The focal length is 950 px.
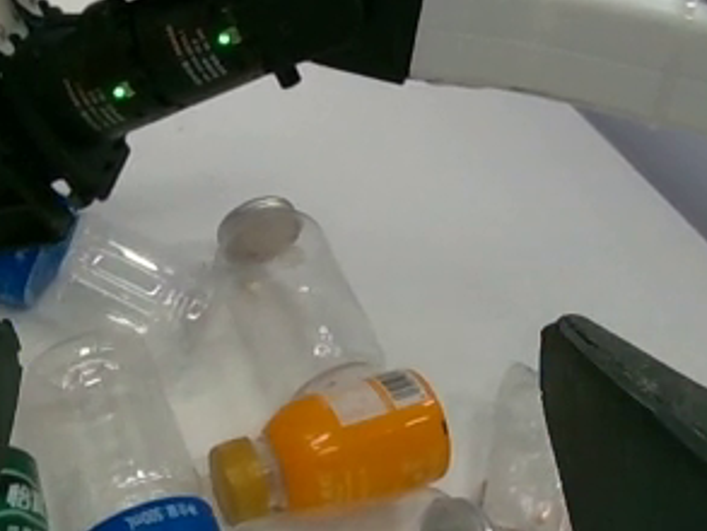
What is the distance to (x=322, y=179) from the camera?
71.2cm

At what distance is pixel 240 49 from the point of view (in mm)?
379

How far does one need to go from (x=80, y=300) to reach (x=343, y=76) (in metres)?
0.376

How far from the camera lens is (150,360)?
489mm

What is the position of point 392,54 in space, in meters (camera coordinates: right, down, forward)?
(0.015, -0.082, 0.365)

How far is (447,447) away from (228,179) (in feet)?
0.875

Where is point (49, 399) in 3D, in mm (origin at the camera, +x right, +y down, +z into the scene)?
(-150, 66, 462)

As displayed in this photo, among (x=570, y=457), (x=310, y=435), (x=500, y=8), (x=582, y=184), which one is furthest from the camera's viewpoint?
(x=582, y=184)

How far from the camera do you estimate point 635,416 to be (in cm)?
10.7

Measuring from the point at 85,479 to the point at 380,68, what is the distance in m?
0.228

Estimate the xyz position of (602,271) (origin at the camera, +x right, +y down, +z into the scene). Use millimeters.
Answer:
(203, 4, 785)

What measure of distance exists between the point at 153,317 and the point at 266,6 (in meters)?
0.242

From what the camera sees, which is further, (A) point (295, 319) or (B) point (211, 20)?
(A) point (295, 319)

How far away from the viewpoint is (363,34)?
0.364 meters

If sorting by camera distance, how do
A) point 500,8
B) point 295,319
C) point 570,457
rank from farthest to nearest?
point 295,319 → point 500,8 → point 570,457

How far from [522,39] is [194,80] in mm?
138

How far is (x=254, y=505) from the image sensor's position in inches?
18.62

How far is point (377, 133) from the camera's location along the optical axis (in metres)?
0.785

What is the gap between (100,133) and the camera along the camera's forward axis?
1.406 ft

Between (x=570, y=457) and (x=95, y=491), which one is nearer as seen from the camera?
(x=570, y=457)

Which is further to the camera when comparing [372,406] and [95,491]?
[372,406]

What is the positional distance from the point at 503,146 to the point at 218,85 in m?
0.500

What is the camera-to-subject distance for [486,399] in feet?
2.039
